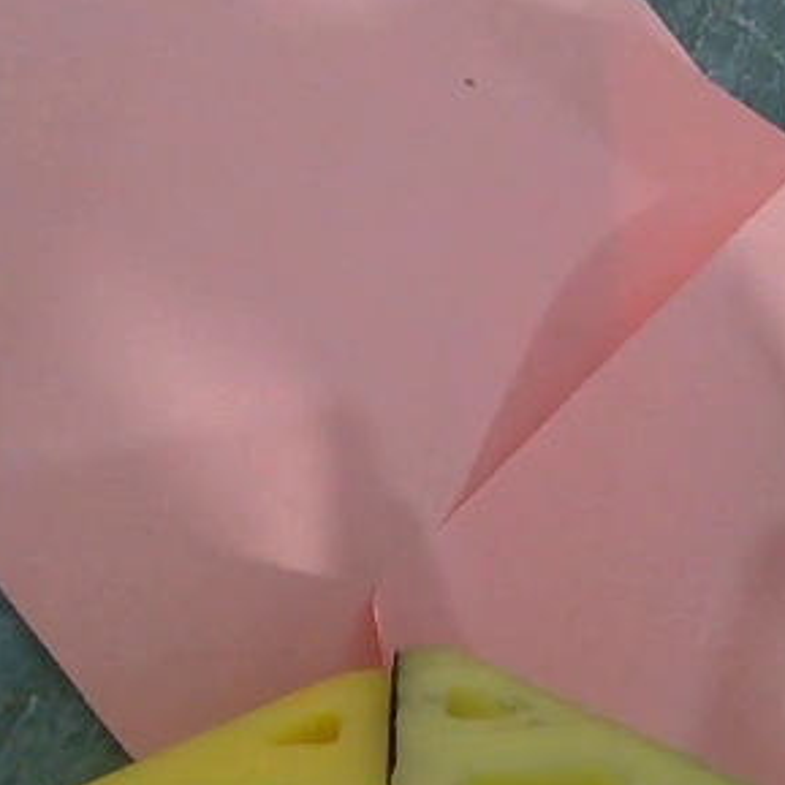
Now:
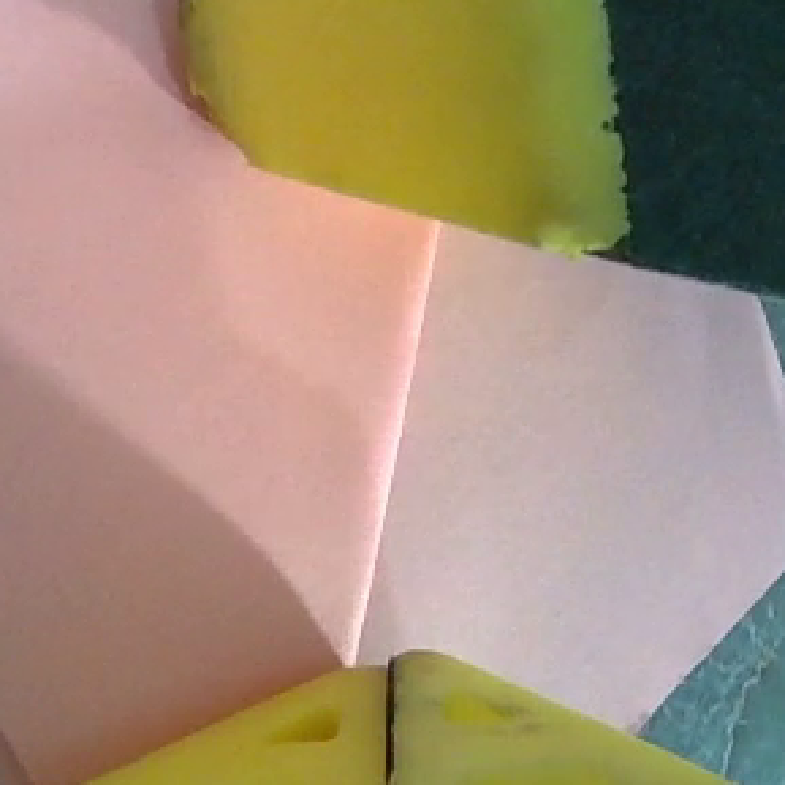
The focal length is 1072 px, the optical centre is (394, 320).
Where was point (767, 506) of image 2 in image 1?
out of view
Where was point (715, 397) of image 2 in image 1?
out of view
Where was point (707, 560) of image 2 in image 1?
out of view
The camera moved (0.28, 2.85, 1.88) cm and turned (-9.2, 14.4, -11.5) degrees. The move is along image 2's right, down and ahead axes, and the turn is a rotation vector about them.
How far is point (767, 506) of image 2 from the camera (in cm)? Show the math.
Match in image 1: out of view, so can't triangulate
Estimated depth: about 13.4 cm
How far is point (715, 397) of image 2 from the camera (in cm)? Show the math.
Match in image 1: out of view, so can't triangulate
Estimated depth: about 13.0 cm
